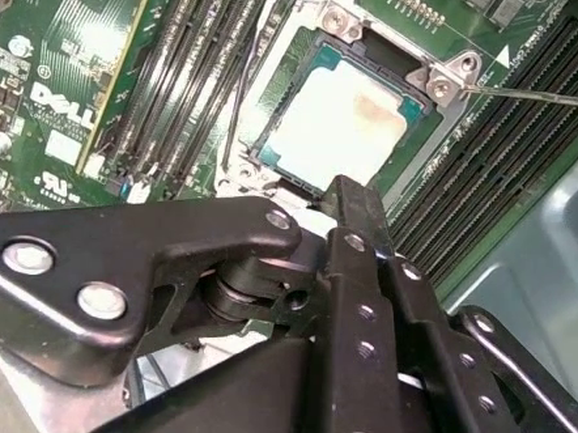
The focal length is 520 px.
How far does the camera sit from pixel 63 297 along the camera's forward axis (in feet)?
0.218

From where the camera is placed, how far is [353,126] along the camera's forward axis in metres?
0.202

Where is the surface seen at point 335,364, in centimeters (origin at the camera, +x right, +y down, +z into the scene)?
(0.7, 2.1, 7.4)

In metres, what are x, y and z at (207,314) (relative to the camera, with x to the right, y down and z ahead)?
(-0.017, 0.021, 0.108)

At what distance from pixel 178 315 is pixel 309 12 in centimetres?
12.9

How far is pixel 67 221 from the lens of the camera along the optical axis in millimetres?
80

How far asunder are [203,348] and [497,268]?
0.543 feet

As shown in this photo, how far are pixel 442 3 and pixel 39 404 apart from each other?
178 millimetres

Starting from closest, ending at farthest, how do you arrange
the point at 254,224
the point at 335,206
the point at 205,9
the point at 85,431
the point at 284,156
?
the point at 85,431
the point at 254,224
the point at 335,206
the point at 205,9
the point at 284,156

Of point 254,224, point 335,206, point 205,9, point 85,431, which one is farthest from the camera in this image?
point 205,9

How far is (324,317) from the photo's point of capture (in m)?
0.088

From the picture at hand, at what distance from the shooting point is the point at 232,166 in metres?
0.217

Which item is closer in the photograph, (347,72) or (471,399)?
(471,399)

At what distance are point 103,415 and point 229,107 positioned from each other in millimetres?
157

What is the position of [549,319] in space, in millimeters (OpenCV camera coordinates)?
(95, 38, 183)

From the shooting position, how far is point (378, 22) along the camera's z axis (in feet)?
0.615

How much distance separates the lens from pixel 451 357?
91 mm

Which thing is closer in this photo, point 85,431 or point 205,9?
point 85,431

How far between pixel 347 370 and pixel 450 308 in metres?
0.183

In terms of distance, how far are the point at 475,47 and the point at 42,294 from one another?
0.175m

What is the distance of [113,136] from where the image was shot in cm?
21.0

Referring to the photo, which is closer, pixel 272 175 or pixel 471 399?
pixel 471 399

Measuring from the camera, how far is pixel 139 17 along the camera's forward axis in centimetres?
16.5
